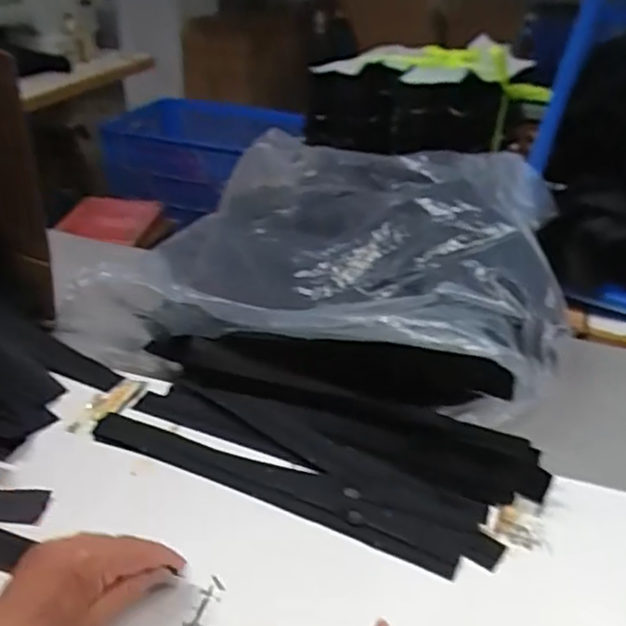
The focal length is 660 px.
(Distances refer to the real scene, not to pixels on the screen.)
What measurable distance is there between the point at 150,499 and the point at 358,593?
0.632ft

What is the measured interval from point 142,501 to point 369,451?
0.665 ft

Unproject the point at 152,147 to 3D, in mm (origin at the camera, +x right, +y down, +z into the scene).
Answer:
(-460, -476, 1891)

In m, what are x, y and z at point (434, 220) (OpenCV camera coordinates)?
(0.141, -0.107, 0.765)

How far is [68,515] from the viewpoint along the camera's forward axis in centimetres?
55.0

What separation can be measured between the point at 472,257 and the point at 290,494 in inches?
12.64

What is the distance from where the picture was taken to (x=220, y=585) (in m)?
0.495

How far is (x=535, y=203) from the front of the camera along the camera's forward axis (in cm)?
80.0

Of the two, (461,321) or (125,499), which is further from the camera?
(461,321)

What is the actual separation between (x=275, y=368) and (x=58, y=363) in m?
0.232

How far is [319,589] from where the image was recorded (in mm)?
497

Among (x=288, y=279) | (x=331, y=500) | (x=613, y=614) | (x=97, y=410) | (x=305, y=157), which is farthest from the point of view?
(x=305, y=157)

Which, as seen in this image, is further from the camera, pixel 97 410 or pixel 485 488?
pixel 97 410

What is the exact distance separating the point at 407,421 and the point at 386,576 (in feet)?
0.493

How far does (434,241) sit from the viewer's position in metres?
0.748

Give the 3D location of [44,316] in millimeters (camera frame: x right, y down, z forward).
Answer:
(-308, 4, 755)

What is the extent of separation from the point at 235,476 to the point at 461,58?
3.154ft

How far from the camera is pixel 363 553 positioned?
0.527m

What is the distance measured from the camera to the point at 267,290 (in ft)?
2.483

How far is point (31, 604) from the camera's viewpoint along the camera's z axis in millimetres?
408

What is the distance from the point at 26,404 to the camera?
639 millimetres

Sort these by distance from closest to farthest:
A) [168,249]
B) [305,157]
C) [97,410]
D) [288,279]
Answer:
[97,410] → [288,279] → [168,249] → [305,157]

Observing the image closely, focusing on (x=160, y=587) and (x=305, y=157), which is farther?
(x=305, y=157)
